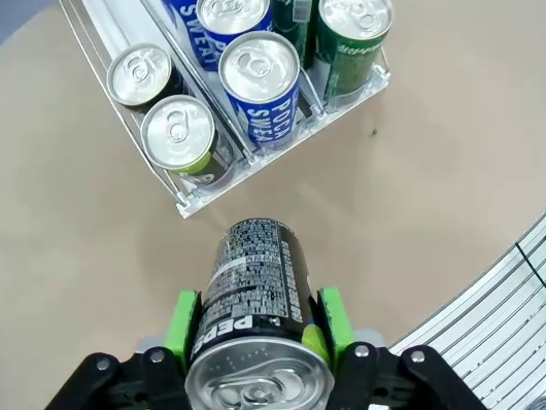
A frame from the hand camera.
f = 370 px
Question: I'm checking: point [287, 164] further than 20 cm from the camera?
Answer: Yes.

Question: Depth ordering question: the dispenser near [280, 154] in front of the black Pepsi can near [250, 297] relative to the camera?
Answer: No.

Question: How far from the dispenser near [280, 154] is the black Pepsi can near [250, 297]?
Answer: I get 25 cm.

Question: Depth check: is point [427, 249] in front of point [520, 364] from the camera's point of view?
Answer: Yes.

